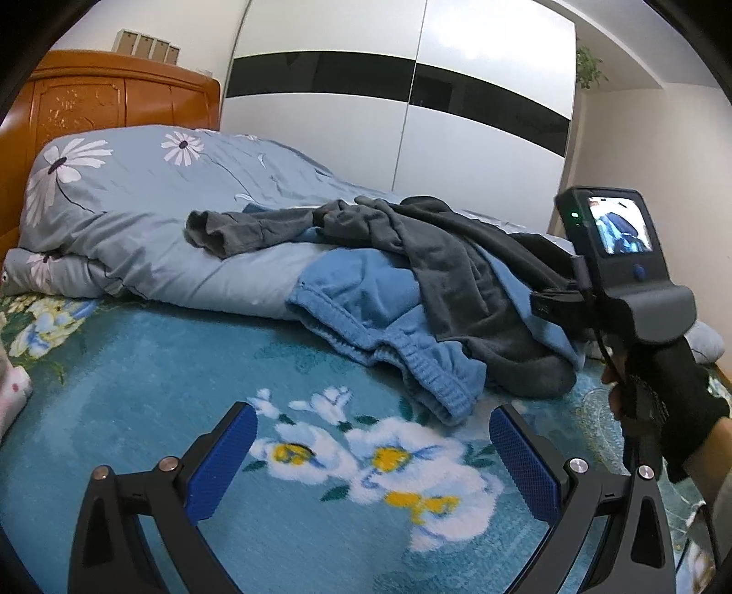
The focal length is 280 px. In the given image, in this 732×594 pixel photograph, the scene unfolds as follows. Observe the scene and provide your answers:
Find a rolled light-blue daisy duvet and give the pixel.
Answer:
[137,204]

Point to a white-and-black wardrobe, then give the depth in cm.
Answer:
(411,92), 110.1 cm

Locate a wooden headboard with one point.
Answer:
[92, 99]

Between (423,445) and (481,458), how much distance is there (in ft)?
0.148

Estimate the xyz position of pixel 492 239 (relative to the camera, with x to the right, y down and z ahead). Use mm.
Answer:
(140, -89, 289)

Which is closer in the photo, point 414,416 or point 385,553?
point 385,553

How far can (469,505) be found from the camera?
0.144 meters

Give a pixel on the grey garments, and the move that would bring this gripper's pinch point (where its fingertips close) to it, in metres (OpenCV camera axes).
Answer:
(440, 264), offset (0.073, -0.089, 0.148)

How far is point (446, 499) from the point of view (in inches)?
5.82

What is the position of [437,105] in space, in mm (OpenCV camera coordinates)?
(357, -1111, 1131)

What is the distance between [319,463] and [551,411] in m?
0.210

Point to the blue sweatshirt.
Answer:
[380,320]

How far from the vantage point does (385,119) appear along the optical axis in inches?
46.81

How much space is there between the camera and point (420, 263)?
0.934 feet

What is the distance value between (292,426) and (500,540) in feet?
0.535

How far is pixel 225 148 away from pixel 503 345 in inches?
33.38

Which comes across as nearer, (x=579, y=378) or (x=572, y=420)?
(x=572, y=420)

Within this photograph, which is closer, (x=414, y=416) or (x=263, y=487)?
(x=263, y=487)

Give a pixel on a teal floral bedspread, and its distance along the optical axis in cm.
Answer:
(183,389), 18.9 cm

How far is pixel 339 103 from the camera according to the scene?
3.749 feet

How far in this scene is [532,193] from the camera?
1322 mm

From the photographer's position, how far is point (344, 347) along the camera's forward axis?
25.9 cm

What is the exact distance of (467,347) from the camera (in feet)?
0.811
